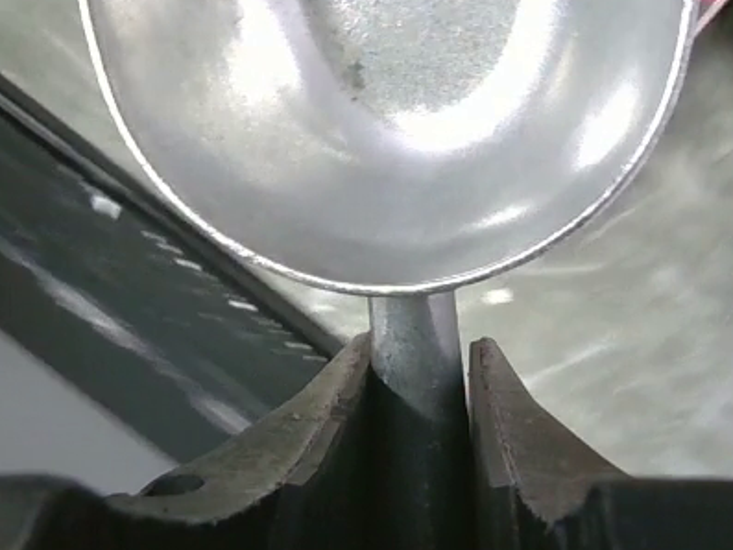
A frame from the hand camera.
Judging from the image, how far is point (108, 191) from point (423, 111)? Measure in m. Number only.
Answer:
0.335
Tell which is farther away: point (499, 466) or point (52, 34).
Answer:
point (52, 34)
Estimate the distance that separates point (719, 418) and point (645, 399). Measure in m. Number only.
Answer:
0.036
How much farther away does point (645, 399) sit than point (342, 458)? Measure in m. Number only.
Answer:
0.261
Which is nearer to us in this shot, point (423, 111) or point (108, 191)?
Answer:
point (423, 111)
Is point (719, 418) out past 0.6 m from the camera? Return a boolean.
Answer:
false
Compute the norm of the vector from point (499, 466) to point (52, 34). Measure in m. Number only.
Answer:
0.404
